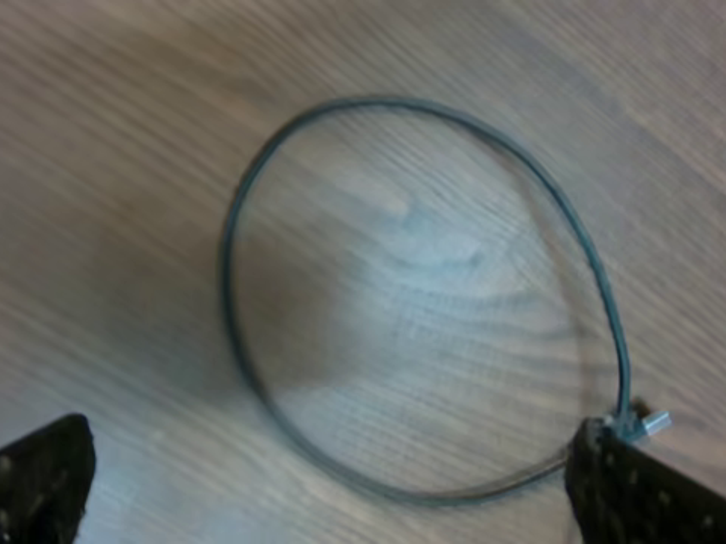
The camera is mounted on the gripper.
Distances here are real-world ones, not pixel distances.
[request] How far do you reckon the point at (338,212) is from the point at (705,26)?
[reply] About 7.5 in apart.
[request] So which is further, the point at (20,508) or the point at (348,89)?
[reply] It would be the point at (348,89).
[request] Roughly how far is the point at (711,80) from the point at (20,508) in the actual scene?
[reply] approx 11.7 in
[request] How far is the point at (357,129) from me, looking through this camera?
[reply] The point at (357,129) sits about 8.1 in away.
